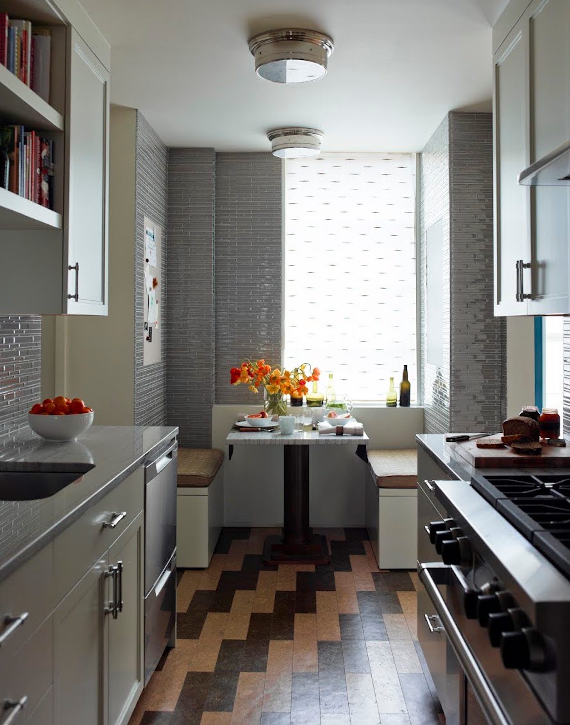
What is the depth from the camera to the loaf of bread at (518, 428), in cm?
244.7
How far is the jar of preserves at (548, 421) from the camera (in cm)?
251.8
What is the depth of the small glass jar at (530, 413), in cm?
260.9
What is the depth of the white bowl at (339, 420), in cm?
434.0
